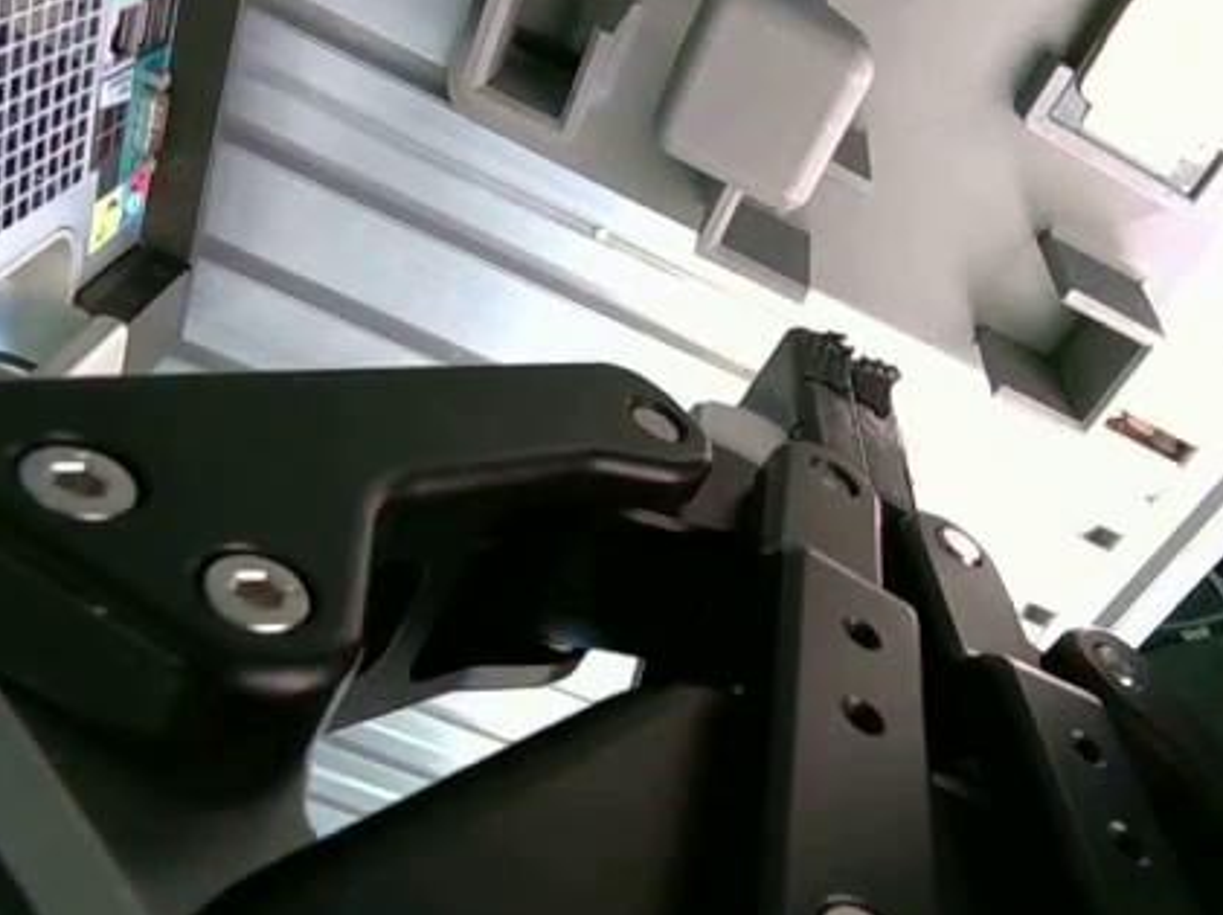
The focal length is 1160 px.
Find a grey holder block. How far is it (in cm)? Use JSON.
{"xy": [538, 59], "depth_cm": 29.8}
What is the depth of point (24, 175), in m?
0.257
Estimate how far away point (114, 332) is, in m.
0.309
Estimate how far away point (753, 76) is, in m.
0.182
